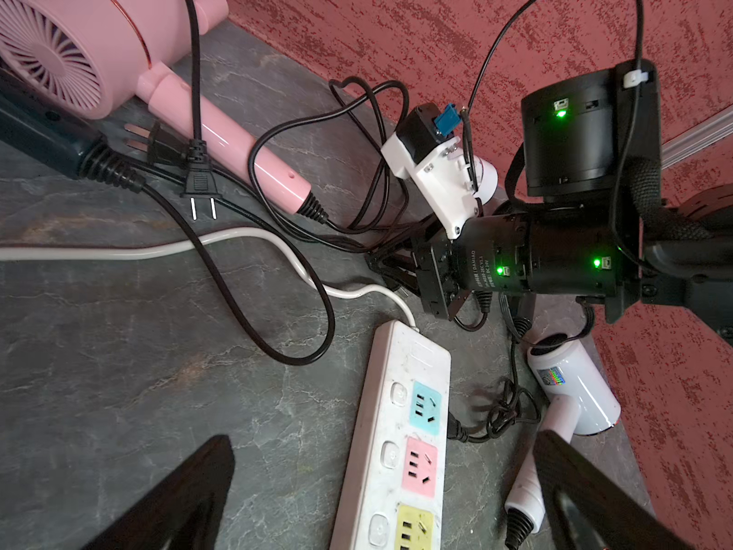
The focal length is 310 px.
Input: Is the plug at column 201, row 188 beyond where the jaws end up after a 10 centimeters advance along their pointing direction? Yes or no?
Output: Yes
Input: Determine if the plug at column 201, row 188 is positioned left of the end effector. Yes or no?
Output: Yes
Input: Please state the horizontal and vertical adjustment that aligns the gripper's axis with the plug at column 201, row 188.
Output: Left: 13.4 centimeters; up: 3.8 centimeters
